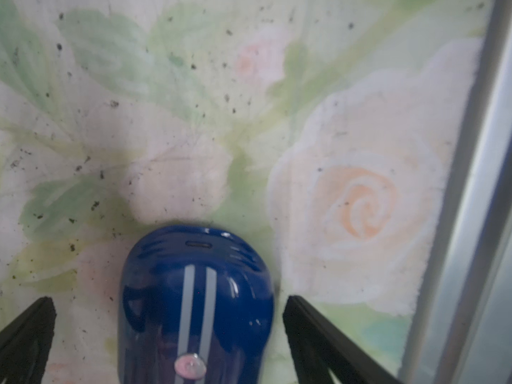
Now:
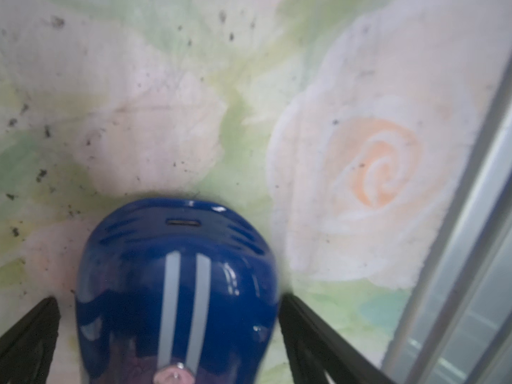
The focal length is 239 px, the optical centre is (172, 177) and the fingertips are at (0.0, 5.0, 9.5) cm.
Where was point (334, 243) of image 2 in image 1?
[331, 269]
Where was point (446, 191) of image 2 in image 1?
[427, 227]
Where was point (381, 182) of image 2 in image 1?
[366, 217]
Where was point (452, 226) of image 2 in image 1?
[442, 258]
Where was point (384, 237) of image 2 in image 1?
[376, 265]
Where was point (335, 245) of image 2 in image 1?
[332, 270]
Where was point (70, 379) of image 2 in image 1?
[106, 379]
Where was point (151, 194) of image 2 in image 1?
[175, 222]
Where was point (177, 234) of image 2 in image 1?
[193, 253]
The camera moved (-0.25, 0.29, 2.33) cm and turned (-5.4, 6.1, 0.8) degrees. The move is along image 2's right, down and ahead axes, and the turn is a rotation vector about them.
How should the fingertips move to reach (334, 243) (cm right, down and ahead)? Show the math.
Match in image 1: (331, 269)
Lens distortion: small
With the camera's turn undone = (331, 269) rotated by (5.4, -6.1, -0.8) degrees = (294, 237)
Disparity in x = 294 - 334 = -40 px
Pixels from centre = 294 - 172 = 122 px
Depth = (focal length × move right - pixels from centre × move ahead) / disparity = (239 × (-0.25) - 122 × 2.33) / (-40) = (-59.75 - 284.26) / (-40) = -344.01 / (-40) = 8.6 cm
Right of the camera = (x - centre x) × depth / focal length = (334 - 172) × 8.6 / 239 = 5.8 cm
Down from the camera = (y - centre y) × depth / focal length = (243 - 177) × 8.6 / 239 = 2.4 cm
Offset = (right, down, depth) - fingertips = (5.8, 2.4, 8.6) - (0.0, 5.0, 9.5) = (5.8, -2.6, -0.9) cm
Between the fingers? no
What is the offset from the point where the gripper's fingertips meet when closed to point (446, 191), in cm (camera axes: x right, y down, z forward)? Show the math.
Match in image 1: (427, 227)
Lens distortion: small
With the camera's turn undone = (427, 227) rotated by (5.4, -6.1, -0.8) degrees = (376, 197)
Disparity in x = 376 - 446 = -70 px
Pixels from centre = 376 - 172 = 204 px
Depth = (focal length × move right - pixels from centre × move ahead) / disparity = (239 × (-0.25) - 204 × 2.33) / (-70) = (-59.75 - 475.32) / (-70) = -535.07 / (-70) = 7.6 cm
Right of the camera = (x - centre x) × depth / focal length = (446 - 172) × 7.6 / 239 = 8.7 cm
Down from the camera = (y - centre y) × depth / focal length = (191 - 177) × 7.6 / 239 = 0.4 cm
Offset = (right, down, depth) - fingertips = (8.7, 0.4, 7.6) - (0.0, 5.0, 9.5) = (8.7, -4.6, -1.9) cm
Between the fingers? no
